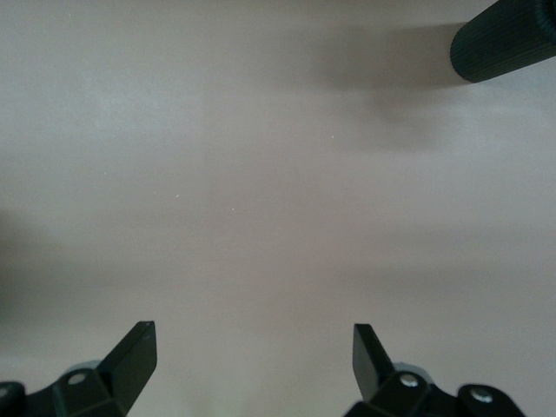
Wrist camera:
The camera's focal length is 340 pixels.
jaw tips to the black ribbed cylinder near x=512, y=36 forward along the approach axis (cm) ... 25.0
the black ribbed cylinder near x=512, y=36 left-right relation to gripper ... right
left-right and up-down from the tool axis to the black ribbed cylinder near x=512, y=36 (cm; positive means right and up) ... [28.4, 23.3]
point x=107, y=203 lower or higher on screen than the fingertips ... higher
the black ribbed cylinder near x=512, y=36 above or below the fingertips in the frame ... above
